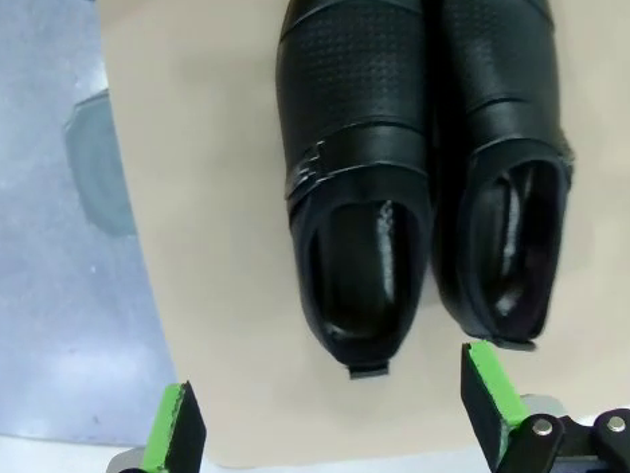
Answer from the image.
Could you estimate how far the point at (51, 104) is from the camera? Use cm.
Around 117.1 cm.
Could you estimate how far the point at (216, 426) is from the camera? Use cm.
Around 40.1 cm.
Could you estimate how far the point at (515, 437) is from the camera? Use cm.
Around 9.6 cm.
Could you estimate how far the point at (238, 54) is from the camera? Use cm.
Around 29.7 cm.
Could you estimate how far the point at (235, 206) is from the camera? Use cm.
Around 33.2 cm.
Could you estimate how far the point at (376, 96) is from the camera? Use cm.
Around 24.0 cm.
